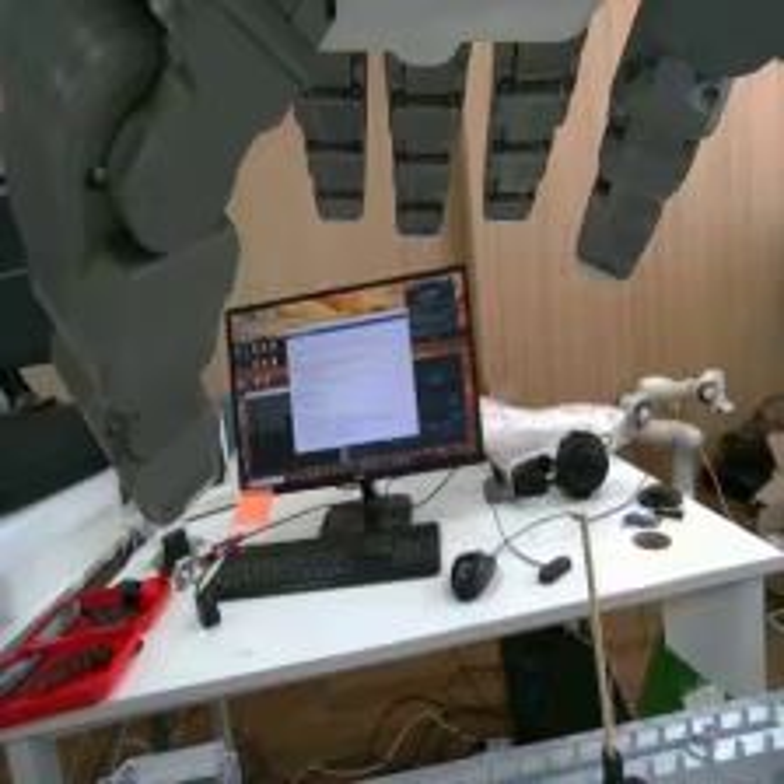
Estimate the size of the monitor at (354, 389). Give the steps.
Real size: about 51.7 cm
Edge pixels: (237, 400), (474, 378)
Size in the image = sqrt((474 - 237)^2 + (400 - 378)^2) = 238 px
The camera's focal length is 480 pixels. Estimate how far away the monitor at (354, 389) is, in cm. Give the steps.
Depth = focal length * real size / size in the image = 480 * 51.7 / 238 = 104.3 cm
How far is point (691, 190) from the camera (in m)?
2.594
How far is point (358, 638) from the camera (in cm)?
69.8
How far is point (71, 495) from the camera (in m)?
1.082
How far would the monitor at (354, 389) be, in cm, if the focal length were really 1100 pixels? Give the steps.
Depth = focal length * real size / size in the image = 1100 * 51.7 / 238 = 238.9 cm
